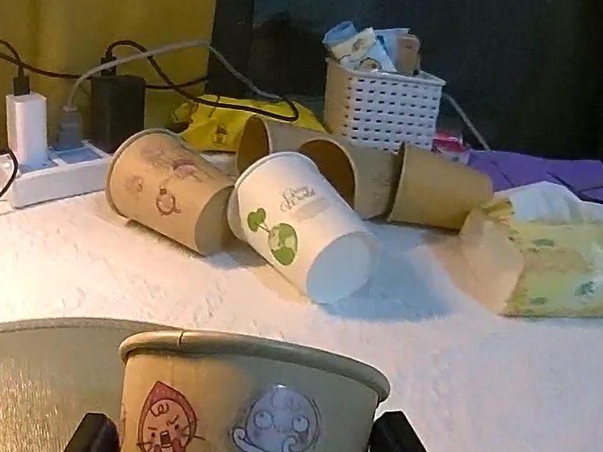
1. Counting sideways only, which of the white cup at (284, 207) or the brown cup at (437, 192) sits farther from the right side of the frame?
the white cup
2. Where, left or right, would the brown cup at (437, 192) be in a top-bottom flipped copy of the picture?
right
